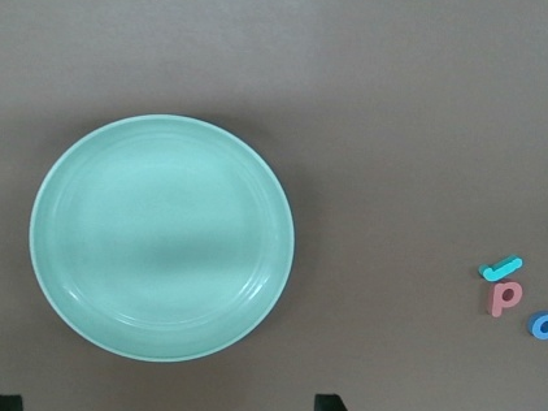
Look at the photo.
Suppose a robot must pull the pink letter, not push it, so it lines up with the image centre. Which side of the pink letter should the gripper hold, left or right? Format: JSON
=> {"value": "left"}
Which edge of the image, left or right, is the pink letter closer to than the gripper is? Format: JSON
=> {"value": "right"}
